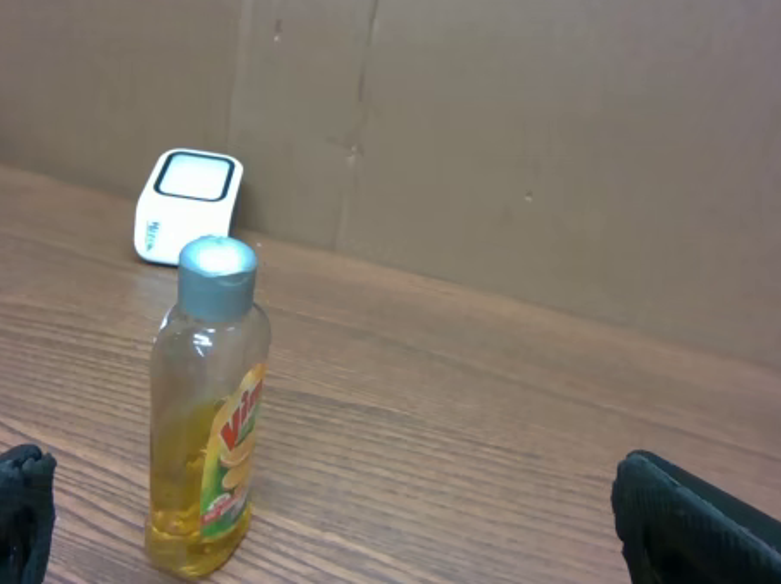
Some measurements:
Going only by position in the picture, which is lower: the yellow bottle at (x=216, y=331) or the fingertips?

the fingertips

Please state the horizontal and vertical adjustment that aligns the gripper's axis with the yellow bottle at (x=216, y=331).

left: 5.2 cm / down: 4.3 cm

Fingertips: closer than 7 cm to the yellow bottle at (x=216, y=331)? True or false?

false

